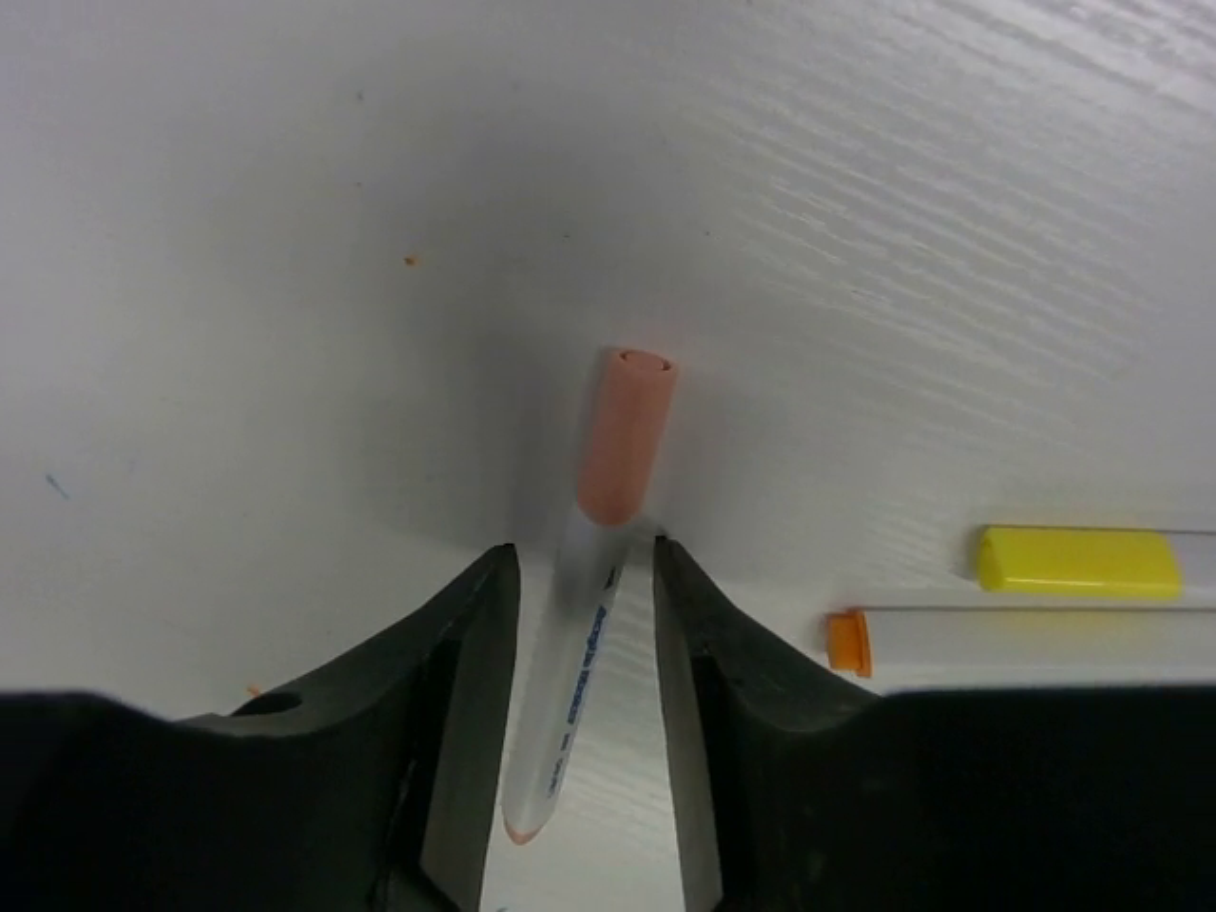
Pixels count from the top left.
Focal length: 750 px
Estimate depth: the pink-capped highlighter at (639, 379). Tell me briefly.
From where the picture was taken, the pink-capped highlighter at (639, 379) is about 0.133 metres away.
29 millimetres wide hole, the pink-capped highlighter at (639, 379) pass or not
Yes.
